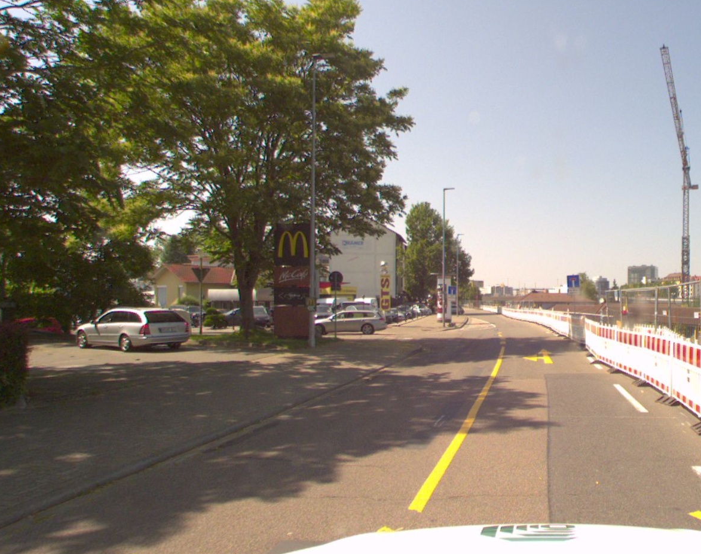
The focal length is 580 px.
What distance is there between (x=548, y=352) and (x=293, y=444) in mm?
13188

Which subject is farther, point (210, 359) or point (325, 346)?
point (325, 346)

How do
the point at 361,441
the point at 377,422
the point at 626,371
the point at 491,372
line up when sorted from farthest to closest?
1. the point at 491,372
2. the point at 626,371
3. the point at 377,422
4. the point at 361,441

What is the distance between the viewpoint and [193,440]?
25.2ft

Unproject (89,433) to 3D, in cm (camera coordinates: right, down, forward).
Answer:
(-299, 190, 820)

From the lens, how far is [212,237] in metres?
26.1

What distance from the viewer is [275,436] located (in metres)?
7.92

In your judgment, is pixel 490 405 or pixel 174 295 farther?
pixel 174 295

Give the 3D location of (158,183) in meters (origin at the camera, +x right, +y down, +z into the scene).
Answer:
(-6.88, -3.52, 25.73)

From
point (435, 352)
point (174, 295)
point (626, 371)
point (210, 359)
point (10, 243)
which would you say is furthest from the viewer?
point (174, 295)

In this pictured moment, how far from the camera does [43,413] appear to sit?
31.6 feet

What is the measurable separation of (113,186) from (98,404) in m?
4.67

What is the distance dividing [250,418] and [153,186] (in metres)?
18.0

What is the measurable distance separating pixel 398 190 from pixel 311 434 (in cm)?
1960

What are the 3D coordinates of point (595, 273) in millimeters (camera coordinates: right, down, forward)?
(11546, -235, 25682)

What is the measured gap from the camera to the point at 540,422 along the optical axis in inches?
282

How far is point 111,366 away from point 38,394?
19.1ft

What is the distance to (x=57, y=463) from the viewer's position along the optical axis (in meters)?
6.81

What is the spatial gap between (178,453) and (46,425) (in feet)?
7.96

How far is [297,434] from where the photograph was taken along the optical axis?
773 centimetres

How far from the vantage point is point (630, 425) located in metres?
6.70

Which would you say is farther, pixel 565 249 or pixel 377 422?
pixel 565 249

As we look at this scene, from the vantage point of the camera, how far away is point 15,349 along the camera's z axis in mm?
9974
